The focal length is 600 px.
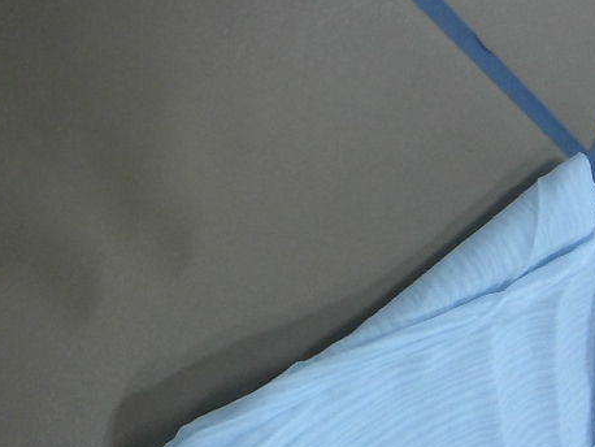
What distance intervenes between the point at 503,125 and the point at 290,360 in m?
0.141

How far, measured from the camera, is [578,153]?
0.301 m

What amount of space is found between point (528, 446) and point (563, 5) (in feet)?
0.705

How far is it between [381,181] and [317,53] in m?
0.058

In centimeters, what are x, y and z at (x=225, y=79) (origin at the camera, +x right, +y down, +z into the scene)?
(-2.5, -4.9, 20.5)

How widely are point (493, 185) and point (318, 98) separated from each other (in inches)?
3.97

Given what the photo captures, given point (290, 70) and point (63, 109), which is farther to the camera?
point (290, 70)

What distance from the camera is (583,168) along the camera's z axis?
0.302m

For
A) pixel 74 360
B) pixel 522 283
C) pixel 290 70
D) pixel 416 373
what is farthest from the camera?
pixel 522 283

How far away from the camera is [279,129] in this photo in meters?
0.219

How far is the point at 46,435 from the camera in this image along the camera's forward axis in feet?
0.635

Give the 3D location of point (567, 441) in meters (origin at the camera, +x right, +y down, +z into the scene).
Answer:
(0.145, 0.117, 0.339)

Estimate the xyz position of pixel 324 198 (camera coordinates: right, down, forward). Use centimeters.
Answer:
(1.0, -1.0, 23.5)

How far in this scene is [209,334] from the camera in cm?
21.8

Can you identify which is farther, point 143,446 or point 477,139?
point 477,139

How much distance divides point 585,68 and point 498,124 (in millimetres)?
63

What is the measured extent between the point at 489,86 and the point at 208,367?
16.8 centimetres

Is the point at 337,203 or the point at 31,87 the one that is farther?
the point at 337,203

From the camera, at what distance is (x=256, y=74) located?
0.211m

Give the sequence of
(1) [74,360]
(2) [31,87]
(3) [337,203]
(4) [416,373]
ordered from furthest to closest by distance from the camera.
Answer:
(4) [416,373], (3) [337,203], (1) [74,360], (2) [31,87]

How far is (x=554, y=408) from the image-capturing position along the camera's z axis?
0.324 metres

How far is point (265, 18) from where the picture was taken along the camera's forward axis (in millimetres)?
209

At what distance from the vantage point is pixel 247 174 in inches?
8.49
